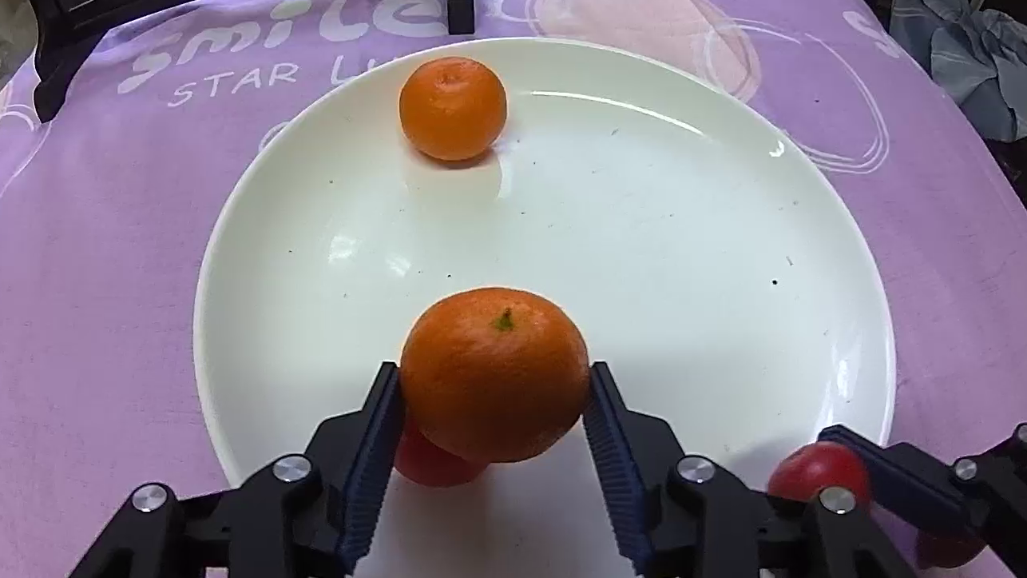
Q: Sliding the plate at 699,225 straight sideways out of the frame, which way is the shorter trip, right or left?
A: right
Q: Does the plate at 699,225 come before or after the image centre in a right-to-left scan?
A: before
